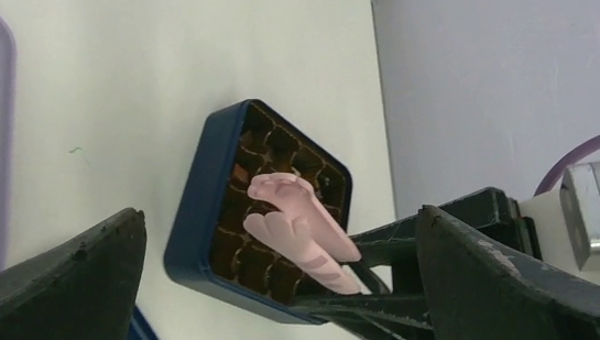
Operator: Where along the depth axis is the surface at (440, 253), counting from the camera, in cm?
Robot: 12.7
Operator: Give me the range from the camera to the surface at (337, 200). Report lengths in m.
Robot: 0.552
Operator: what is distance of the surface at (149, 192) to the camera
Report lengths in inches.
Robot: 16.6
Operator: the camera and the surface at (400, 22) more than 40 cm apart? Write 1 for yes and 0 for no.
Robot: 1
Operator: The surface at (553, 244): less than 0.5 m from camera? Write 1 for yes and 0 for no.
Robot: 1
